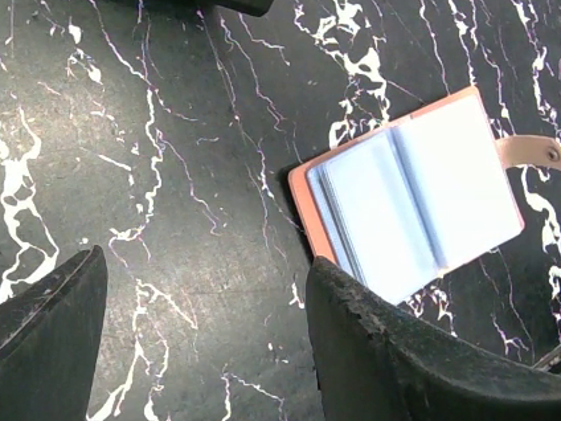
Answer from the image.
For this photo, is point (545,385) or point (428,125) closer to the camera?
point (545,385)
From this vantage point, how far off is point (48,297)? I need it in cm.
10.6 cm
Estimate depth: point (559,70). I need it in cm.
46.1 cm
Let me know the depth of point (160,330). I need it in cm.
28.7 cm
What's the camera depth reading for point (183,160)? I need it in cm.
29.6 cm
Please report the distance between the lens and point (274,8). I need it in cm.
32.9 cm
